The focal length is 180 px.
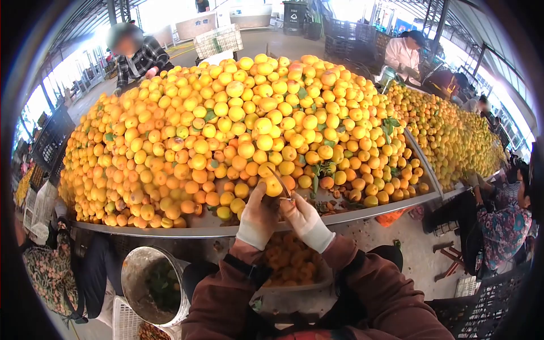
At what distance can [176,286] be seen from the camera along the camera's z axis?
542mm

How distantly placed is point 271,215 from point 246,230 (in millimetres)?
78

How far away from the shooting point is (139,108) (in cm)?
42.5

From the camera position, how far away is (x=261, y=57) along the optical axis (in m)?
0.497

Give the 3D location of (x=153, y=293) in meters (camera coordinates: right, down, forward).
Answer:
(-0.556, 0.498, 0.502)

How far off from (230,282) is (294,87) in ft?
1.865

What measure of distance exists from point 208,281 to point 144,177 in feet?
1.304

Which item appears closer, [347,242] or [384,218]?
[347,242]

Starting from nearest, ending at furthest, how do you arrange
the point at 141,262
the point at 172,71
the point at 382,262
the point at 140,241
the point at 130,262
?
the point at 382,262 → the point at 130,262 → the point at 141,262 → the point at 172,71 → the point at 140,241

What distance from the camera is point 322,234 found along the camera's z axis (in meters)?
0.313

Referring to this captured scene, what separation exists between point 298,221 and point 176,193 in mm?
402

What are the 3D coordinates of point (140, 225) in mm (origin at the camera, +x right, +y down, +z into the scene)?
(-428, 137, 405)

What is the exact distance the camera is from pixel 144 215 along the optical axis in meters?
0.391

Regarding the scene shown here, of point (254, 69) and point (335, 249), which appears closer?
point (335, 249)

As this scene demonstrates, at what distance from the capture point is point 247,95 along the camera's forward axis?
1.722ft

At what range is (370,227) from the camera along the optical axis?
88.4 cm

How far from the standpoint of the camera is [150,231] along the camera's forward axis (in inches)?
16.11

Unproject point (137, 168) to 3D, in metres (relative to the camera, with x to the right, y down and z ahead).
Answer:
(-0.467, -0.040, 0.440)

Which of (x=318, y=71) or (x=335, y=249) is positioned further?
(x=318, y=71)

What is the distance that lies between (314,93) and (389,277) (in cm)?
58.4

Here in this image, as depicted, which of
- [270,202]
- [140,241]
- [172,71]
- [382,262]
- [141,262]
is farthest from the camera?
[140,241]

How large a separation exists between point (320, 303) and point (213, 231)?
652 mm

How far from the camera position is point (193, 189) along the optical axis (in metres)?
0.488
